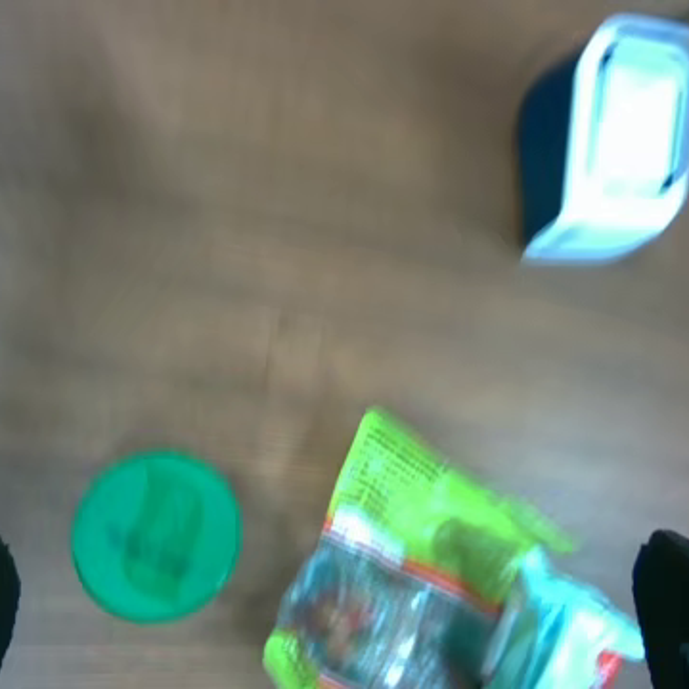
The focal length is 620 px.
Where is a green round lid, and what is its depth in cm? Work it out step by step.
Pixel: (159, 519)
Endpoints: (129, 618), (183, 455)
Size in the image = sqrt((183 - 129)^2 + (618 - 455)^2) = 172 px
Actual size: about 6.5 cm
Depth = focal length * actual size / size in the image = 620 * 6.5 / 172 = 23.4 cm
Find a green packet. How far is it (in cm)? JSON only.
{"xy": [418, 527], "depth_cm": 34.8}
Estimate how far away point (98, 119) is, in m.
0.340
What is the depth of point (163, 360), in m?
0.335
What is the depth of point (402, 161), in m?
0.398
